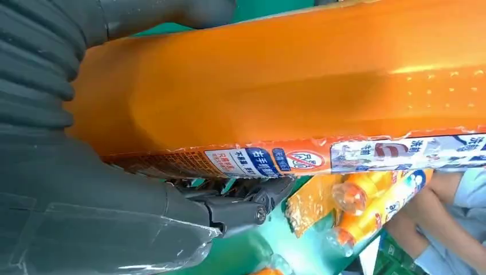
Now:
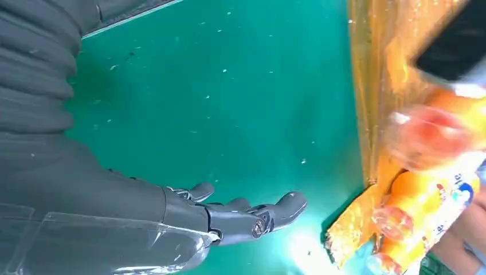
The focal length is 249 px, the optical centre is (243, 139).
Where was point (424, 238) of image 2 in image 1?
[377, 215]
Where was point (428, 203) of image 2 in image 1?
[380, 181]
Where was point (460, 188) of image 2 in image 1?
[414, 173]
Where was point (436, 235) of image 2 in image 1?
[389, 213]
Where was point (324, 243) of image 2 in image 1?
[285, 211]
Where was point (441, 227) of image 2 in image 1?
[393, 206]
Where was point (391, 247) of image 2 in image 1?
[347, 221]
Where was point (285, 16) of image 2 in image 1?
out of view
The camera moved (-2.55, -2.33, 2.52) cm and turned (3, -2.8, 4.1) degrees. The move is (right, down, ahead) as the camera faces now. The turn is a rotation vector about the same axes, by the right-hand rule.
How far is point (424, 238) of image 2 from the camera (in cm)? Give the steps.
Match in image 1: (377, 215)
Lens distortion: small
Corrected for the turn = (377, 215) rotated by (-3, 2.8, -4.1) degrees = (401, 221)
Shift in x = 401 - 424 = -23 px
Pixels from centre = 401 - 243 = 158 px
Depth = (focal length · move right - pixels from centre · move ahead) / shift = (249 · (-2.55) - 158 · 2.52) / (-23) = (-634.95 - 398.16) / (-23) = -1033.11 / (-23) = 44.9 cm
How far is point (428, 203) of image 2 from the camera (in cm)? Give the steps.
Match in image 1: (380, 181)
Lens distortion: small
Corrected for the turn = (380, 181) rotated by (-3, 2.8, -4.1) degrees = (401, 185)
Shift in x = 401 - 428 = -27 px
Pixels from centre = 401 - 243 = 158 px
Depth = (focal length · move right - pixels from centre · move ahead) / shift = (249 · (-2.55) - 158 · 2.52) / (-27) = (-634.95 - 398.16) / (-27) = -1033.11 / (-27) = 38.3 cm
